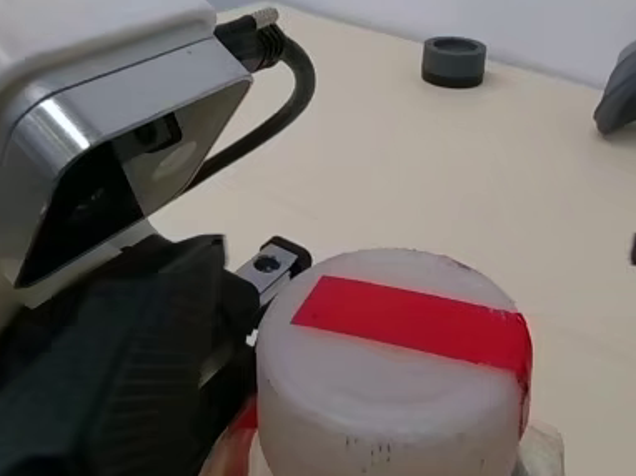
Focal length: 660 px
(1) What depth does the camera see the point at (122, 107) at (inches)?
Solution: 4.1
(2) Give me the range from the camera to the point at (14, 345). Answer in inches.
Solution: 5.6
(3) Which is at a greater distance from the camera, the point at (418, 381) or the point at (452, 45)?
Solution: point at (452, 45)
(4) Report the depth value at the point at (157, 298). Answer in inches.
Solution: 3.1
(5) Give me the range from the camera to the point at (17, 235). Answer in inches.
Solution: 4.4
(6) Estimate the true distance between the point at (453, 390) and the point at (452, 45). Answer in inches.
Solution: 26.1
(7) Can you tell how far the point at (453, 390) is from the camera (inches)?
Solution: 3.7
